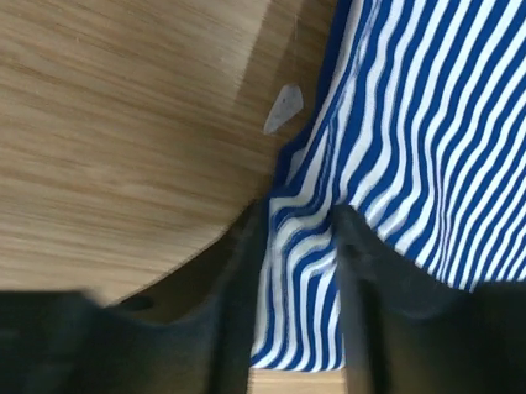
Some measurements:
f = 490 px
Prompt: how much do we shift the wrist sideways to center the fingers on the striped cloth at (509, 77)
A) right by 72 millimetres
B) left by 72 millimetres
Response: A)

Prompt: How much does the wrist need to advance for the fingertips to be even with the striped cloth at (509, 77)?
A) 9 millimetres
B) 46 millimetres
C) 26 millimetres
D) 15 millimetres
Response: B)

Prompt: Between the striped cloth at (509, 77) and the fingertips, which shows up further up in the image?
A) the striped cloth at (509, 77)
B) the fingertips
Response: A)

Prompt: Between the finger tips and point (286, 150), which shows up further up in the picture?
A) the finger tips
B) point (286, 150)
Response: B)

